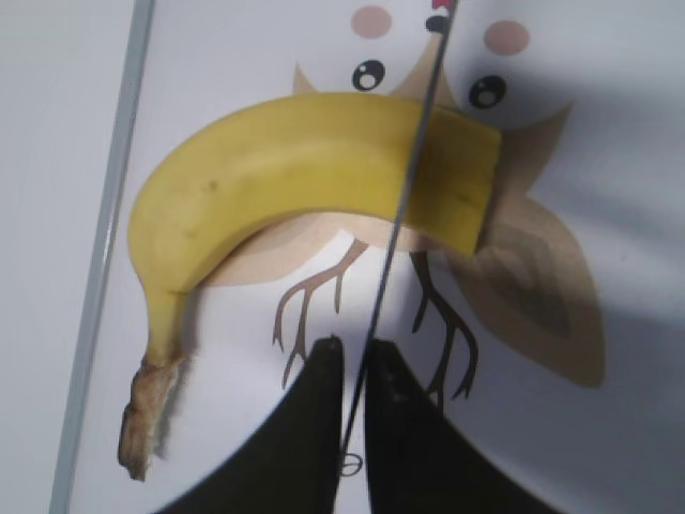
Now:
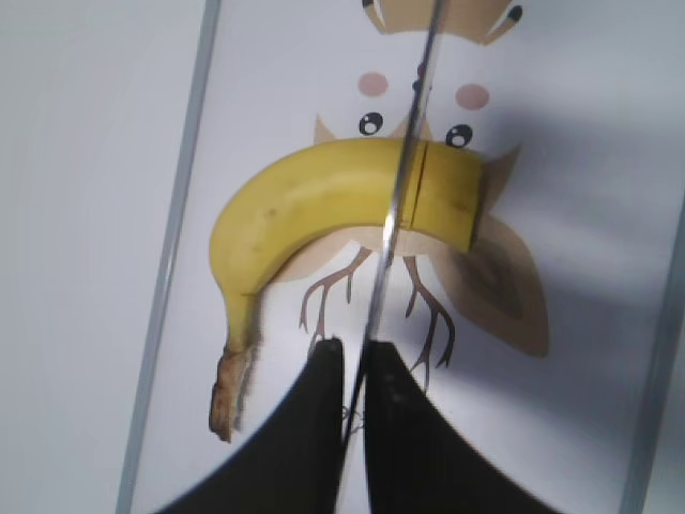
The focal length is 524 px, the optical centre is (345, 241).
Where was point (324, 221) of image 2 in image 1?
[306, 204]
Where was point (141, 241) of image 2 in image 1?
[69, 228]
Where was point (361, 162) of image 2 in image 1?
[357, 122]
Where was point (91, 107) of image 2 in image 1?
[5, 54]
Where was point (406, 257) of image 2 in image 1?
[413, 253]
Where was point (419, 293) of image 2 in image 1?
[430, 302]
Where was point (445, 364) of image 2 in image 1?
[465, 394]
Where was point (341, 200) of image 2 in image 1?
[330, 176]
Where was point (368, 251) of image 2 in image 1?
[364, 244]
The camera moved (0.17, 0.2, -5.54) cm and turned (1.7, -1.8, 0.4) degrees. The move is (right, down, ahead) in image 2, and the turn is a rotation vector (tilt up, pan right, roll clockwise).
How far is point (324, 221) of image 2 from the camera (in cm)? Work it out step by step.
Same point in image 1: (306, 204)
Lens distortion: small
Corrected for the turn = (306, 204) rotated by (-1.7, 1.8, -0.4) degrees = (322, 220)
Disparity in x = 322 - 324 = -2 px, too small to triangulate
Depth by eye ≈ 20.8 cm
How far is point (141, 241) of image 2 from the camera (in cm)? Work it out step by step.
Same point in image 1: (69, 228)
Lens distortion: small
Corrected for the turn = (69, 228) rotated by (-1.7, 1.8, -0.4) degrees = (90, 245)
Disparity in x = 90 - 141 = -51 px
Pixels from centre = 90 - 345 = -255 px
Depth = (focal length · move right - pixels from centre · move ahead) / disparity = (524 · 0.17 - (-255) · (-5.54)) / (-51) = (89.08 - 1412.7) / (-51) = -1323.62 / (-51) = 26.0 cm
